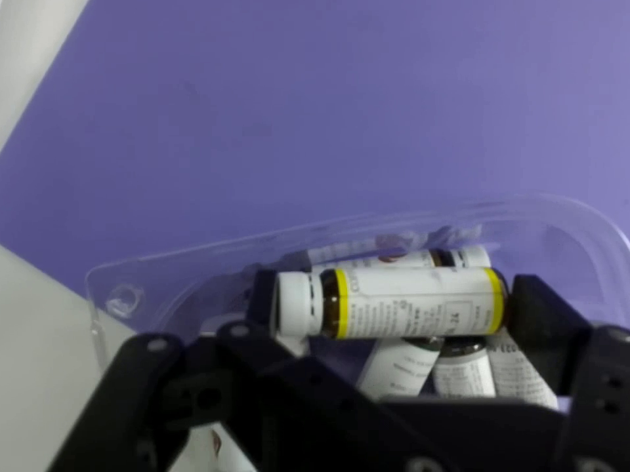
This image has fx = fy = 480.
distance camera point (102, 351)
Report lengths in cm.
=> Looks like 23.1 centimeters.
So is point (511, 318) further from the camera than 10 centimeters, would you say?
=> Yes
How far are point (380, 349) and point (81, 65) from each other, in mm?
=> Estimated: 192 millimeters.
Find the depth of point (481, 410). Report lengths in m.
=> Close to 0.095 meters.
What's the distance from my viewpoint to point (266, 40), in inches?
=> Estimated at 9.0 inches.
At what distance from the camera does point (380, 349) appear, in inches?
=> It's 7.0 inches away.
